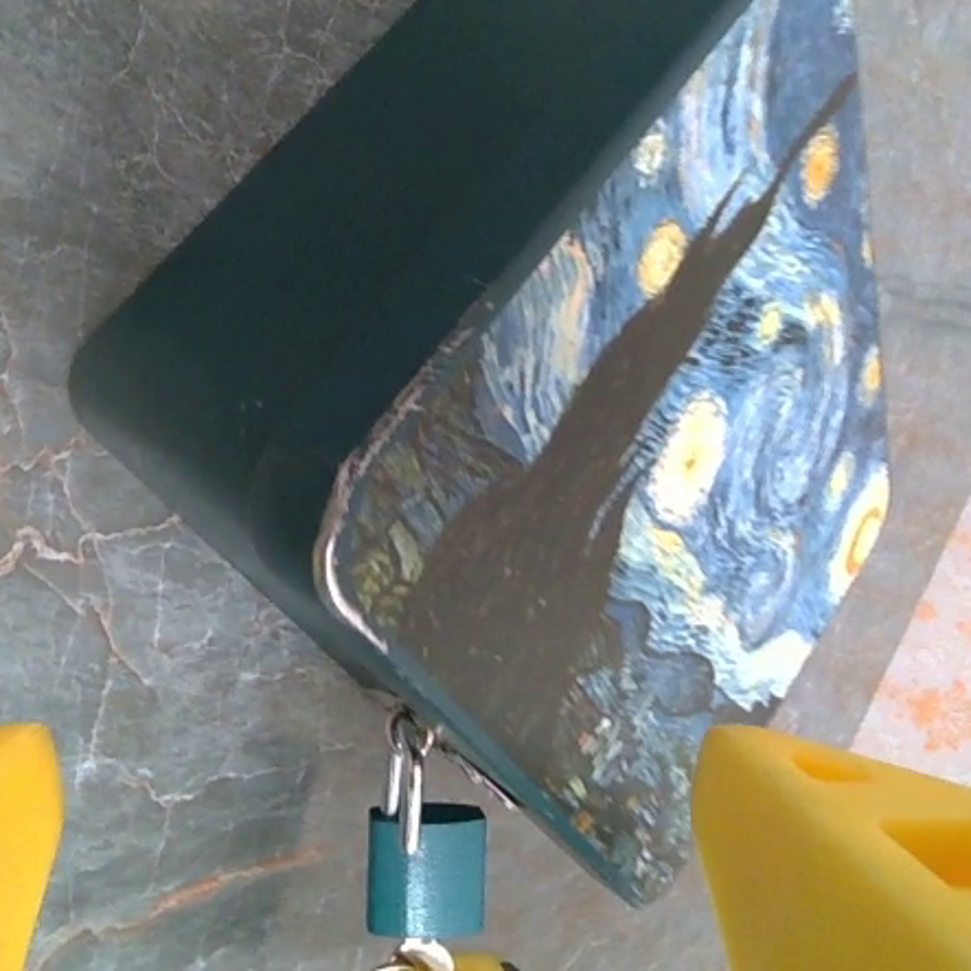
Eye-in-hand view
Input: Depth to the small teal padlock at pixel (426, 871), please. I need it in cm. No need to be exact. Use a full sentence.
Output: From the lens, the small teal padlock at pixel (426, 871) is about 17 cm away.
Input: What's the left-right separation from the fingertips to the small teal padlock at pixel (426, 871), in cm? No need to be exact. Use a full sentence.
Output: The side offset from the fingertips to the small teal padlock at pixel (426, 871) works out to 1 cm to the right.
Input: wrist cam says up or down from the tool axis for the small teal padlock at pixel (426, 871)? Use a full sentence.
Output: In the wrist camera image, pointing straight at the small teal padlock at pixel (426, 871) requires the gripper to move down.
